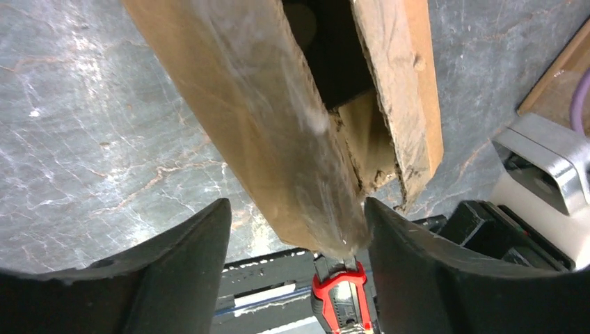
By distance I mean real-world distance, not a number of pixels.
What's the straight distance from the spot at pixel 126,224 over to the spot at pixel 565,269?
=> 285 mm
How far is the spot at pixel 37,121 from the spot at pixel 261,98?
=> 173 mm
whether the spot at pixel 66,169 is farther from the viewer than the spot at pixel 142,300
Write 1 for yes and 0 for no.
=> 1
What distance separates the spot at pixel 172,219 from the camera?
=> 251 mm
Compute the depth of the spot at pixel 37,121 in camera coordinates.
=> 185 mm
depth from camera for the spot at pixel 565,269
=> 148 mm
